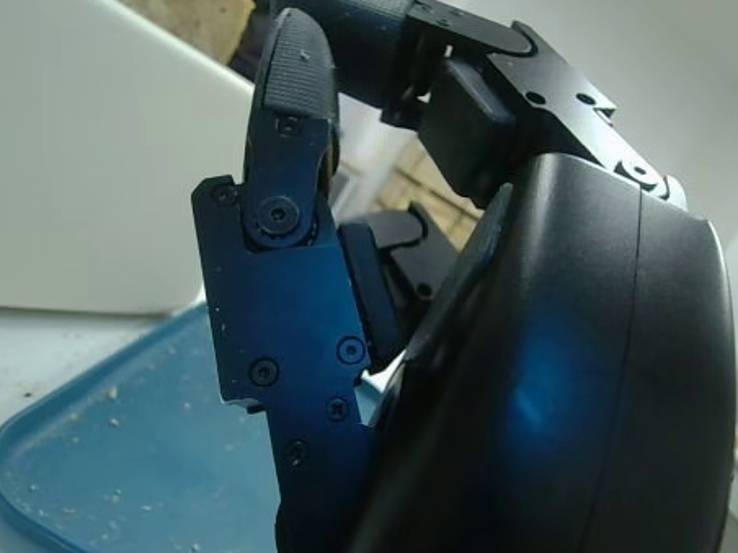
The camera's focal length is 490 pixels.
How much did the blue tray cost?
Can't tell from the photo.
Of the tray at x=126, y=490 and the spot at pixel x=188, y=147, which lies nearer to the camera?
The tray at x=126, y=490.
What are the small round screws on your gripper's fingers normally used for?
They hold the parts of the fingers together.
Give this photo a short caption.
Black robot hand above a crumb-covered blue tray
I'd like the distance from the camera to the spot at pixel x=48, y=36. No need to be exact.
Roughly 20 cm.
